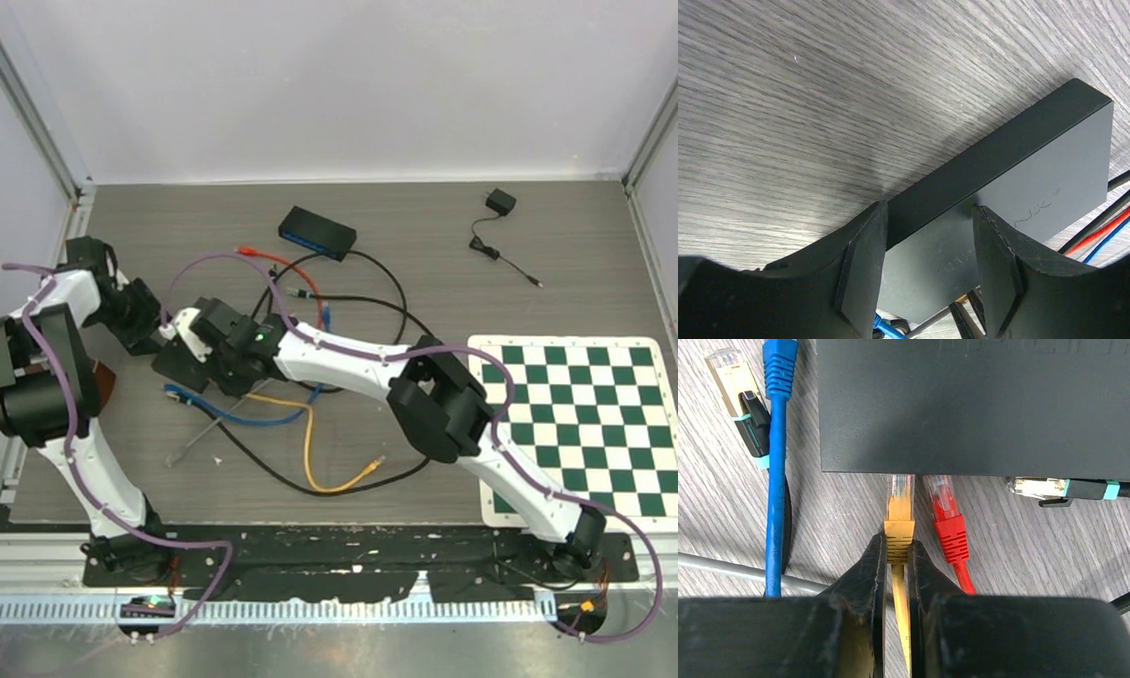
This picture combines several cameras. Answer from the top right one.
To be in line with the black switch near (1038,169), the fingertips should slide 54 millimetres right.
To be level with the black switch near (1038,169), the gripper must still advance 14 millimetres.
